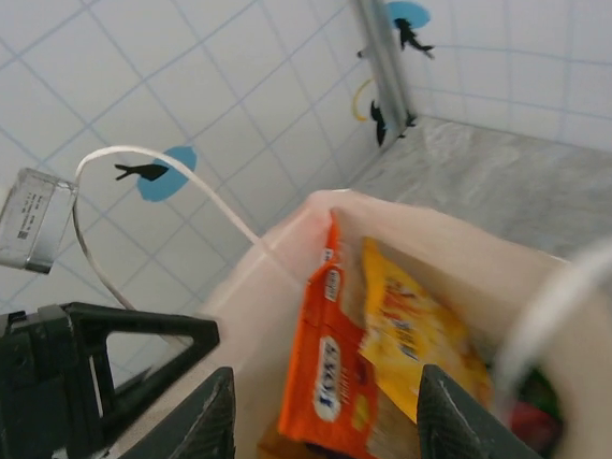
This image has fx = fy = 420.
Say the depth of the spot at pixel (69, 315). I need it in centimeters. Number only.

18

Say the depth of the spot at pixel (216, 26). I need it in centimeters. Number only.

49

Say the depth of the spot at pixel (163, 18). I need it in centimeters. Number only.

46

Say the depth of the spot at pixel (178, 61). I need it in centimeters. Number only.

48

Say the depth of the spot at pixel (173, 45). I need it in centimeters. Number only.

47

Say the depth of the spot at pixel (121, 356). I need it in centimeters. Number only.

56

